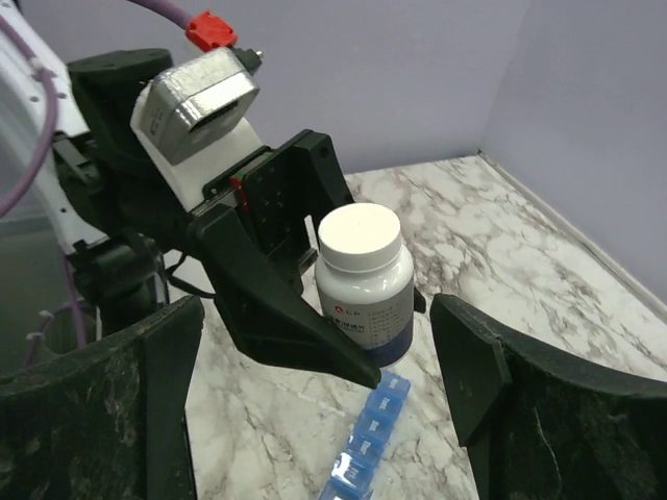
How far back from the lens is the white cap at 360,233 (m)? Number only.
0.187
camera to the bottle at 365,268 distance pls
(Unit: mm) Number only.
182
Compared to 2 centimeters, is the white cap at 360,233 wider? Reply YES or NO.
YES
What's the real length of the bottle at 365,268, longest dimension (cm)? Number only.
7.5
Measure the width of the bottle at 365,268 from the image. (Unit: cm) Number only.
4.7
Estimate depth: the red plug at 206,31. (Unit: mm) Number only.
185
